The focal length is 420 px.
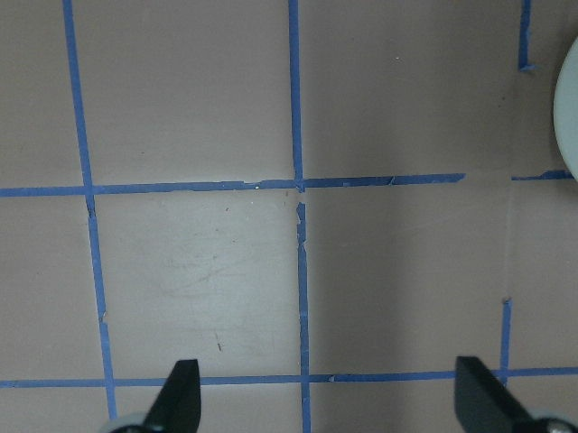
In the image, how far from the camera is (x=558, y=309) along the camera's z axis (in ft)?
1.608

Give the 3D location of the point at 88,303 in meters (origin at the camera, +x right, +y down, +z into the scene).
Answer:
(-0.239, 0.101, 0.494)

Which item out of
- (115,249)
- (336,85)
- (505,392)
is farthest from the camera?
(115,249)

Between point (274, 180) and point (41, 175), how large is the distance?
260 mm

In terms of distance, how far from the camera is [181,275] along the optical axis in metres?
0.487

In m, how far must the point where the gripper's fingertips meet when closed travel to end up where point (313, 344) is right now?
0.353

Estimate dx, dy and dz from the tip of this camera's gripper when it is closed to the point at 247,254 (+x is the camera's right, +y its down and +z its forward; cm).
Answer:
(-6.4, -1.5, 32.2)

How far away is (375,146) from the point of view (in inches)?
18.11

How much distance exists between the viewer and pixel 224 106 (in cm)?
45.4

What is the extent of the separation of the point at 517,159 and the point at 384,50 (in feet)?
0.622

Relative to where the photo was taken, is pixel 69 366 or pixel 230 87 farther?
pixel 69 366

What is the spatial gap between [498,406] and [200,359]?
17.35 inches

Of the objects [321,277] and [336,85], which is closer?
[336,85]

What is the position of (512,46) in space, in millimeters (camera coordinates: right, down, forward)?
(233, -181, 440)

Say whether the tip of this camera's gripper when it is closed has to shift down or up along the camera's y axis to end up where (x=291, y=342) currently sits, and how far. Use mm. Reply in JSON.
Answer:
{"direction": "down", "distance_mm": 91}

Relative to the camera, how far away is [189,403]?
0.131 metres

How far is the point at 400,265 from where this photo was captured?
19.01 inches

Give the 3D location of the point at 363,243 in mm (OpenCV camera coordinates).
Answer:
(82, 29, 479)

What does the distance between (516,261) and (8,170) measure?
58.4cm

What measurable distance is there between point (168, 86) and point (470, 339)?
45.1cm

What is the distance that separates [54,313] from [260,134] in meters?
0.324

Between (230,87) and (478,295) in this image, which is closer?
(230,87)

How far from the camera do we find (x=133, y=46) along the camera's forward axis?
1.457ft

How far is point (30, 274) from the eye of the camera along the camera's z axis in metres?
0.489

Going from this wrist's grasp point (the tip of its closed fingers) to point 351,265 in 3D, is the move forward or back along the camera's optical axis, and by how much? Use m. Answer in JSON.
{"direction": "forward", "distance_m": 0.323}

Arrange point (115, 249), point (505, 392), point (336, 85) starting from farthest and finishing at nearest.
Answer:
1. point (115, 249)
2. point (336, 85)
3. point (505, 392)

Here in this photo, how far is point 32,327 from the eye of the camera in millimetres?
500
